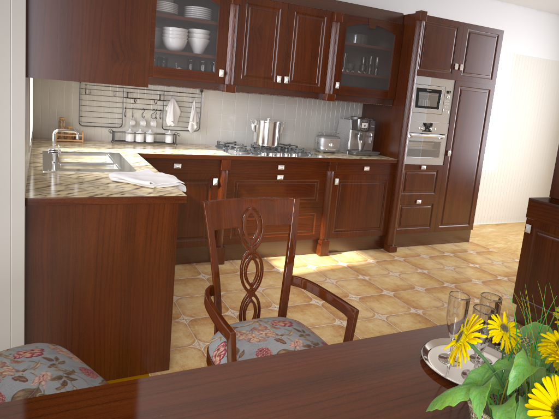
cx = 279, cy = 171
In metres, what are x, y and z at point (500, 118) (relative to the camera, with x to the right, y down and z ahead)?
(2.48, -0.59, 5.43)

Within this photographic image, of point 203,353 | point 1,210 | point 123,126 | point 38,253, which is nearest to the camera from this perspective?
point 1,210

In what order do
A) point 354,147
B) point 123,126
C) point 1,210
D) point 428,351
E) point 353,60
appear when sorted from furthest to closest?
point 354,147 → point 353,60 → point 123,126 → point 1,210 → point 428,351

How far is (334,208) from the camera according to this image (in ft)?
13.0

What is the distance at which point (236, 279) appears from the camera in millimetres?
3296

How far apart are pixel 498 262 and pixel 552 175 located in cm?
246

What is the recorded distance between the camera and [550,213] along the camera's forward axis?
2770 mm

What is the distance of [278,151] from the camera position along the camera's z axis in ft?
12.7

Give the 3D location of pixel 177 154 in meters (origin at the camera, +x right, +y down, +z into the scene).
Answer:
(-0.69, -0.11, 3.26)

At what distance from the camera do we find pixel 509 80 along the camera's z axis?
5377 millimetres

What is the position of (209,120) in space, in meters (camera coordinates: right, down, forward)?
(-0.58, -0.41, 3.96)

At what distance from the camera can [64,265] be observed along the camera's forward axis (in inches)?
75.0

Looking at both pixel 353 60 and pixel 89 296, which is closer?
pixel 89 296

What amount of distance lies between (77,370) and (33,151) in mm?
2040

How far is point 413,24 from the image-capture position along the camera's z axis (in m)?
3.97

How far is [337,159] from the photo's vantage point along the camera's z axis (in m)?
3.83

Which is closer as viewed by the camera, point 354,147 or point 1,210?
point 1,210

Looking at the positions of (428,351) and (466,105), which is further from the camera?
(466,105)

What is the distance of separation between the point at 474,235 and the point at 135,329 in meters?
4.00

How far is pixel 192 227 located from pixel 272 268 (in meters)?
0.66

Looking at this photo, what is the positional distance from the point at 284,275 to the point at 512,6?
4864 mm

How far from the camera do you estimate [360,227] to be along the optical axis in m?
4.10

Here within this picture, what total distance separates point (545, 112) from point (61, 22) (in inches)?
221
